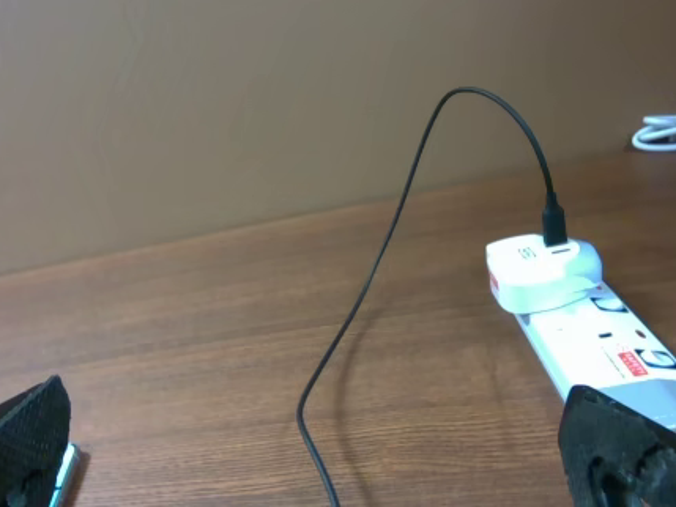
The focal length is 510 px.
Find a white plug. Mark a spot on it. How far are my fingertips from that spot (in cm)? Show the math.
Where the fingertips would meet: pixel (313, 410), depth ≈ 9.5 cm
White plug: pixel (542, 276), depth ≈ 33.1 cm
Forward = object depth − fingertip depth = 33.1 − 9.5 = 23.6 cm
Right of the fingertips ≈ 14.8 cm
Down from the fingertips ≈ 0.0 cm
Distance = √(forward² + right² + down²) = √(23.6² + 14.8² + 0.0²) = 27.9 cm
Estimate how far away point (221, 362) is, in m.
0.42
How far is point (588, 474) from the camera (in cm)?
8.5
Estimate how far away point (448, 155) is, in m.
0.61
